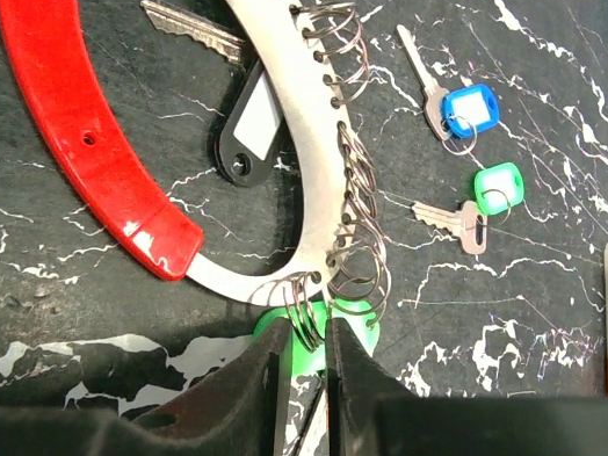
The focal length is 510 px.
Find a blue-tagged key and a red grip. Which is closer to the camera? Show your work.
Blue-tagged key: at (469, 106), depth ≈ 23.9 cm
Red grip: at (151, 228), depth ≈ 13.0 cm
Depths: 13.0 < 23.9
Closer: red grip
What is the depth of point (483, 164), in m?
0.250
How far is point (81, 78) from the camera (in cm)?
12.3
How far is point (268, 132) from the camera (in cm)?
16.2
